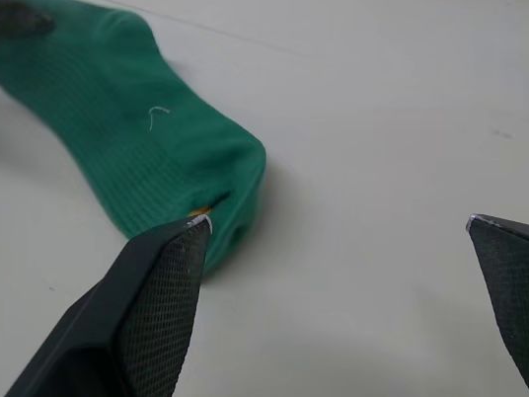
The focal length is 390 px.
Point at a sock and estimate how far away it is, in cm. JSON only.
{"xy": [159, 158], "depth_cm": 20.8}
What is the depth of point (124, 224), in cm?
17.9
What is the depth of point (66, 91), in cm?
23.2
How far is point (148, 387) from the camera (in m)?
0.064
